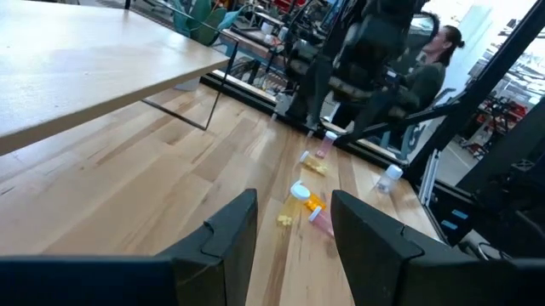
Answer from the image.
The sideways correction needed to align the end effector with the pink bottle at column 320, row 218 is 2.4 in to the right.
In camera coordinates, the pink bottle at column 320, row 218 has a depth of 17.1 in.
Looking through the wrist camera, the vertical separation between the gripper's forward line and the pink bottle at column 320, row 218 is 7.3 in down.
